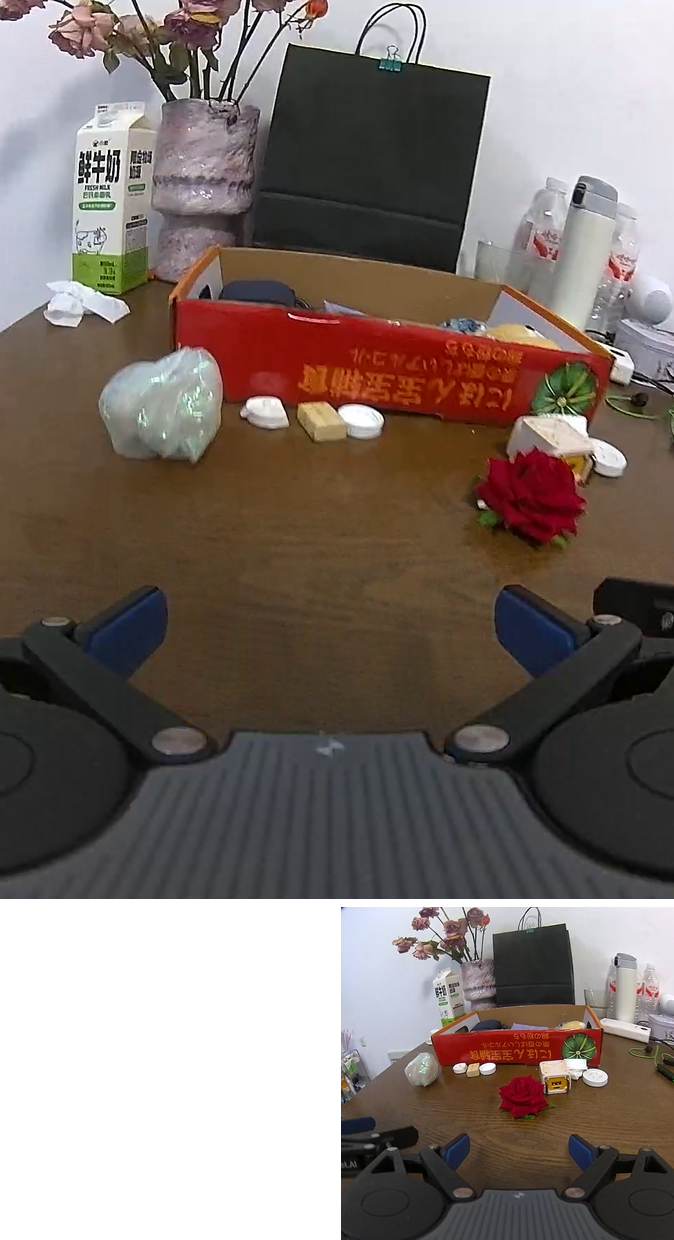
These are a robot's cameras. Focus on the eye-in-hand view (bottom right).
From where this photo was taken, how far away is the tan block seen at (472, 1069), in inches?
13.1 inches
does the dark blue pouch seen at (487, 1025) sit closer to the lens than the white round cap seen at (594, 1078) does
no
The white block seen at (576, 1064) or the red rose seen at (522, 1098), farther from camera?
the white block
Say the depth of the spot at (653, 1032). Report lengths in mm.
385 millimeters
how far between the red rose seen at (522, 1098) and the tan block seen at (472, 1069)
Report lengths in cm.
14.3 centimeters
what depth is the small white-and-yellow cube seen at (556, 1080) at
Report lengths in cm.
24.8 centimeters
